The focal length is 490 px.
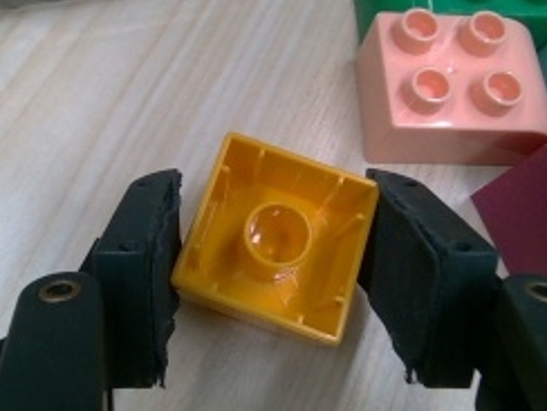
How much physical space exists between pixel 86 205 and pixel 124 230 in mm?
46

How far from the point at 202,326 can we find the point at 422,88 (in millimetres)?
73

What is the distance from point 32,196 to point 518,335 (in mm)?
103

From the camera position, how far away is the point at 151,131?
122 mm

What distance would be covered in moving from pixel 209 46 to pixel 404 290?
0.284 ft

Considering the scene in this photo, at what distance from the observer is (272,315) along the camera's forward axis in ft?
0.27

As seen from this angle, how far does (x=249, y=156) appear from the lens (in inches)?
3.62

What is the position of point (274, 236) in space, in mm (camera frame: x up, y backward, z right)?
(-6, -93, 0)

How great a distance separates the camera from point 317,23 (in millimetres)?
140

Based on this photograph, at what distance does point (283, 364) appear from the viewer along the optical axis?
108 mm

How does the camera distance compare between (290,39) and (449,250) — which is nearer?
(449,250)

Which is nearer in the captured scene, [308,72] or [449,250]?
[449,250]

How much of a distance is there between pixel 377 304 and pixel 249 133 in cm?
5.5

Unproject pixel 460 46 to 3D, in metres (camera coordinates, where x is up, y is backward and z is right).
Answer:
(0.038, -0.119, 0.044)

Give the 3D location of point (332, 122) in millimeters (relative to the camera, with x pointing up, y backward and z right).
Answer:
(22, -130, 15)

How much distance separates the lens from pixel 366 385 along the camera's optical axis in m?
0.11

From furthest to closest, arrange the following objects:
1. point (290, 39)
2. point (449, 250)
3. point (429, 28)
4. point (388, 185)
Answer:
point (290, 39)
point (429, 28)
point (388, 185)
point (449, 250)

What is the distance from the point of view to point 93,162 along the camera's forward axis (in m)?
0.12

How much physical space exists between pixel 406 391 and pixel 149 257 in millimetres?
69

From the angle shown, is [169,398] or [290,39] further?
[290,39]

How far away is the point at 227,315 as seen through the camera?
104 mm

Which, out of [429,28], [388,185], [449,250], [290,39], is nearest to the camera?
[449,250]

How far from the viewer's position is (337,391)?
0.11m
